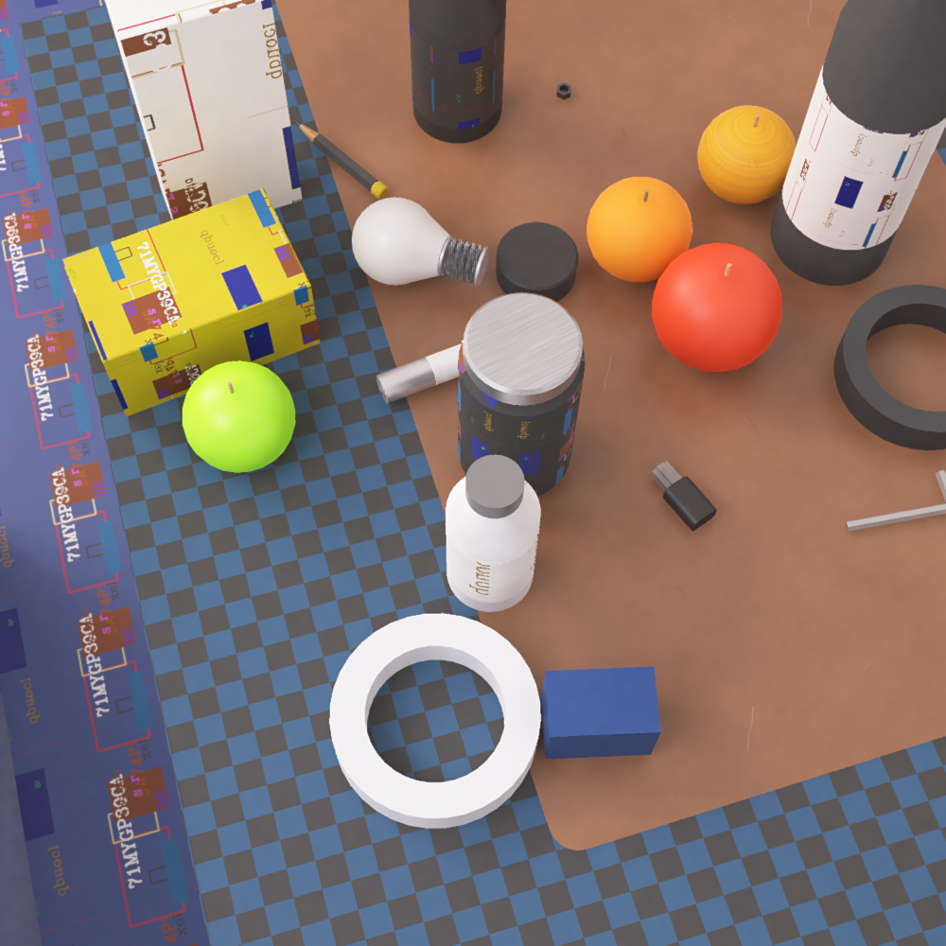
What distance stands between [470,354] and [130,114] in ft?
1.228

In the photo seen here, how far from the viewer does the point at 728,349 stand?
856mm

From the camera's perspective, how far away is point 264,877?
0.768 m

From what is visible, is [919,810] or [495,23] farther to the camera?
[495,23]

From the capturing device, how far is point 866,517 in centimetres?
85.8

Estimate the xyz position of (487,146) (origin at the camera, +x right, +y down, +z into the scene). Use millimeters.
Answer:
(10, -220, 980)

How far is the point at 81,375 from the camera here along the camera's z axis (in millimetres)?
1730

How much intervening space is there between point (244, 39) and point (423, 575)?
0.319m

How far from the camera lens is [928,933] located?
0.759 m

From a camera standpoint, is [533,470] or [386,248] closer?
[533,470]

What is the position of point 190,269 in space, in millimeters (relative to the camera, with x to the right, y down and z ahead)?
(-166, -120, 856)

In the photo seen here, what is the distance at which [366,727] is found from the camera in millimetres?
798

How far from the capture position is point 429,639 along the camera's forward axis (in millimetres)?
801

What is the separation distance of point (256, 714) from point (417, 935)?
0.487ft

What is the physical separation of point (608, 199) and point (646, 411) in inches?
5.21

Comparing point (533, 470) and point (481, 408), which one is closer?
point (481, 408)

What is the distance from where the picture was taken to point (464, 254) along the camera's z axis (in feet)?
2.940
